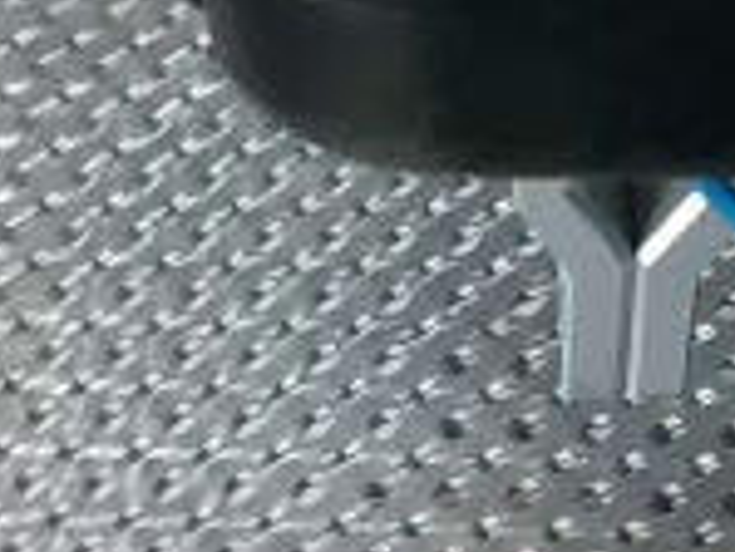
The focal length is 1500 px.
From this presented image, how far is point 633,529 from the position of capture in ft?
1.344

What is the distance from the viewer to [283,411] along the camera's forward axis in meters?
0.439

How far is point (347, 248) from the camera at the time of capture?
458 millimetres

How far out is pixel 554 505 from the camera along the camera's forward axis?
0.414 meters

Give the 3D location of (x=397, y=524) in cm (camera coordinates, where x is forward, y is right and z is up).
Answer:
(41.9, 0.8, -7.0)

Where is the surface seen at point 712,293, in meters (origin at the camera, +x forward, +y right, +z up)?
(0.435, 0.102, -0.005)

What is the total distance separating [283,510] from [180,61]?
0.157 m

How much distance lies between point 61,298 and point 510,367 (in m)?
0.139

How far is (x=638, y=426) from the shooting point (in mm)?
420

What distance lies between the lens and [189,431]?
0.441m

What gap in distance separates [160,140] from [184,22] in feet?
0.147

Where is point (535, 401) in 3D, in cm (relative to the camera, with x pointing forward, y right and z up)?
(42.8, 4.8, -3.6)

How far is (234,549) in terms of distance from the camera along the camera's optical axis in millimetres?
423

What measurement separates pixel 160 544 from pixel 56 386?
0.060 m

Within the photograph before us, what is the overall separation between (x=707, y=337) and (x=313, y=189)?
130 mm

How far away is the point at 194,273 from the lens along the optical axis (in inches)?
18.20

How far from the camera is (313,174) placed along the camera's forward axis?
1.544 feet
